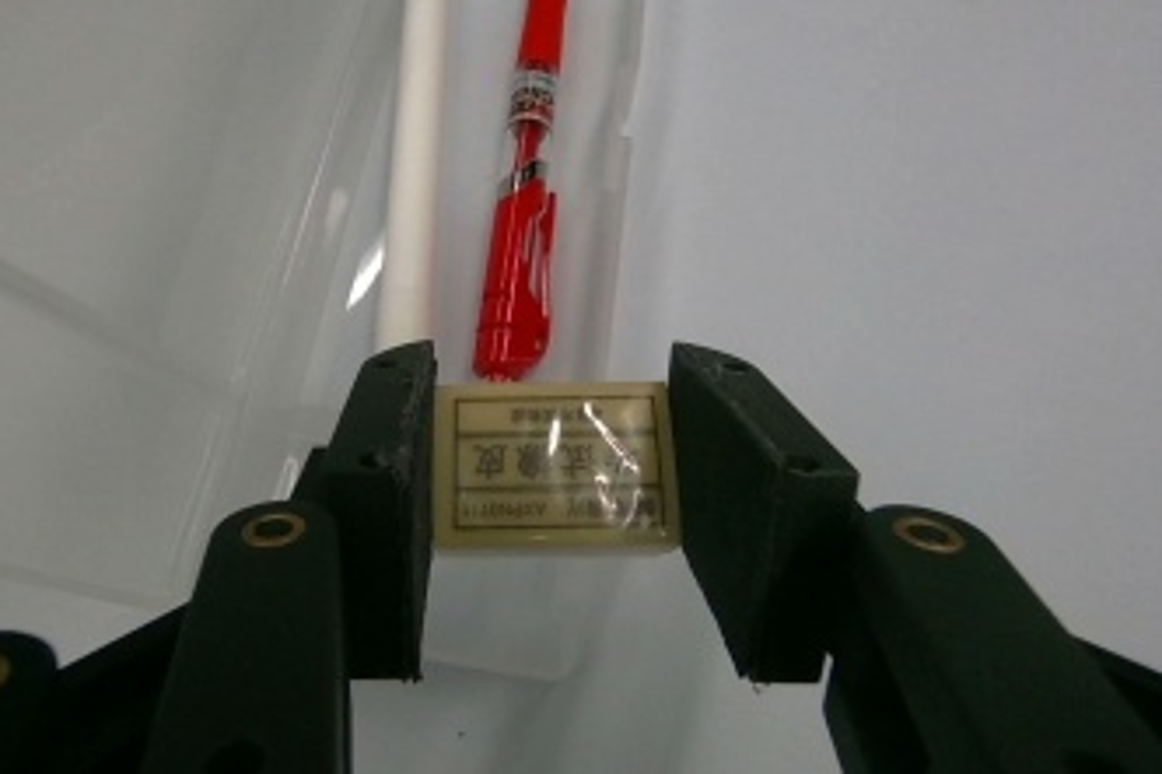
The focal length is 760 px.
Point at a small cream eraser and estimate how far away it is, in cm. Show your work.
Pixel: (554, 467)
Edge pixels: (556, 387), (556, 548)
Size in pixels = 548 - 387 = 161 px
True size: about 1.9 cm
Depth = focal length * true size / size in pixels = 760 * 1.9 / 161 = 9.0 cm
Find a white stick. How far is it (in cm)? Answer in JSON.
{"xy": [407, 285], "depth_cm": 17.5}
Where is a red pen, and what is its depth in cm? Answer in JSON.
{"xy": [516, 288], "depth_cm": 17.2}
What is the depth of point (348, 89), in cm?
21.6
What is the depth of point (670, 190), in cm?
19.2
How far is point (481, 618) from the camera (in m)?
0.154
